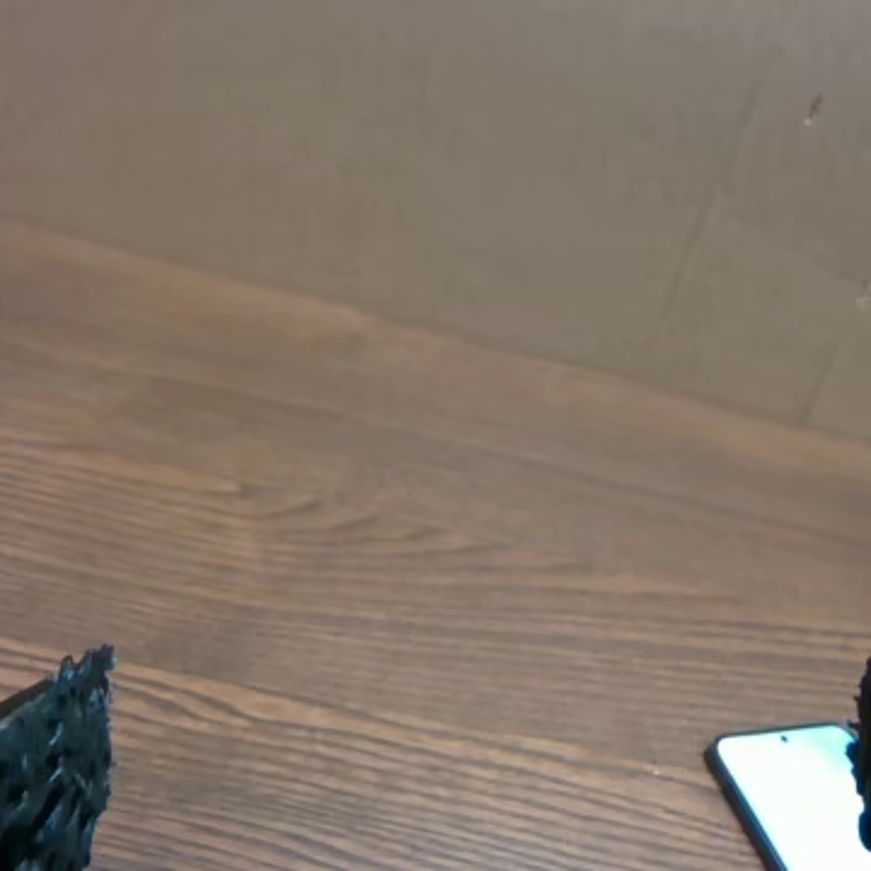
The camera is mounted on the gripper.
Sideways and up-down adjustment to point the claw at the phone? Answer in a sentence. -> To face the phone head-on, the hand should translate 11.9 centimetres to the right and 18.9 centimetres down.
For this image, determine the depth of the phone. Answer in a sentence. -> The range from the camera to the phone is 31.8 centimetres.
